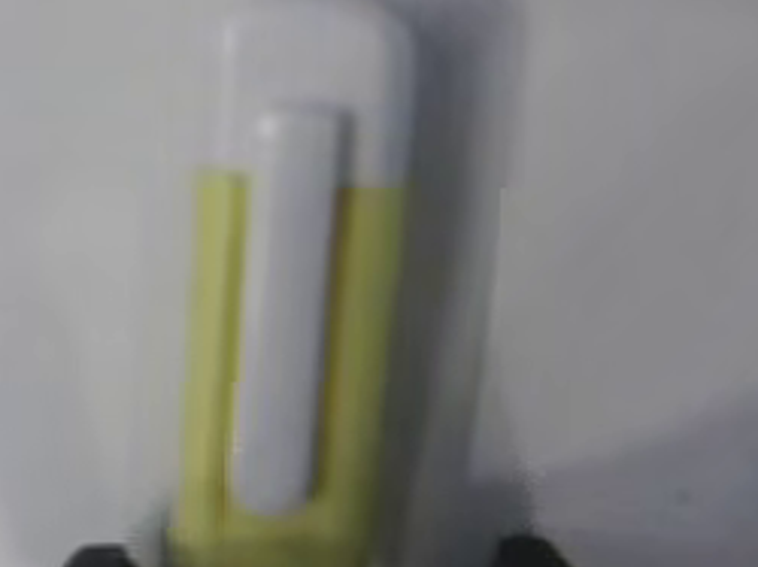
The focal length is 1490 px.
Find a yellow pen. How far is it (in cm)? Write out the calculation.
Position in the image: (301, 189)
Opposite edges: (174, 521), (371, 538)
Apparent size = sqrt((371 - 174)^2 + (538 - 521)^2) = 198 px
Actual size: about 1.4 cm
Depth = focal length * actual size / apparent size = 1490 * 1.4 / 198 = 10.5 cm
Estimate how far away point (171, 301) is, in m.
0.118
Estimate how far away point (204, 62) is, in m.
0.114
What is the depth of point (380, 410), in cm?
11.8
